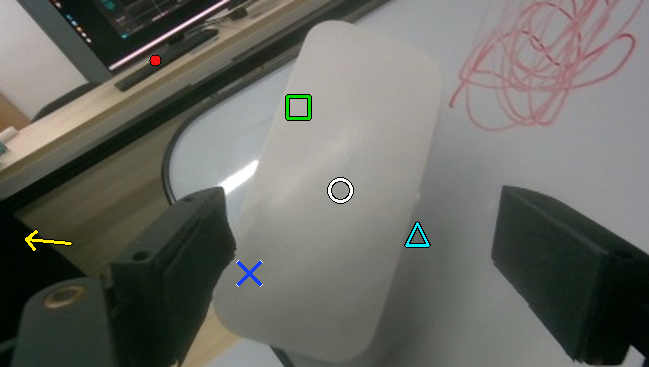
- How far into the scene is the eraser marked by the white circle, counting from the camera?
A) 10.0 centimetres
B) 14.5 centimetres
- B
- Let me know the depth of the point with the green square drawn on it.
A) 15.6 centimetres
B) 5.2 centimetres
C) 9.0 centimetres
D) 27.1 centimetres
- A
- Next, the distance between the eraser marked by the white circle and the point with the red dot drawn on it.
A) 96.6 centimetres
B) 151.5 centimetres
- B
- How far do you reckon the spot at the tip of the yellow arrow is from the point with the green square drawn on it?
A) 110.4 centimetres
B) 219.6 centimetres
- A
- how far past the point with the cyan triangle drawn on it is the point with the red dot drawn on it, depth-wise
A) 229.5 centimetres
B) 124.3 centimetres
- B
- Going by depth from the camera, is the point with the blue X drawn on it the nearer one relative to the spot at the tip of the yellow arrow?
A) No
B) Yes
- B
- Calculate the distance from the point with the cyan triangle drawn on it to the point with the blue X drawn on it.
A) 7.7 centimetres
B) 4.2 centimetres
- A
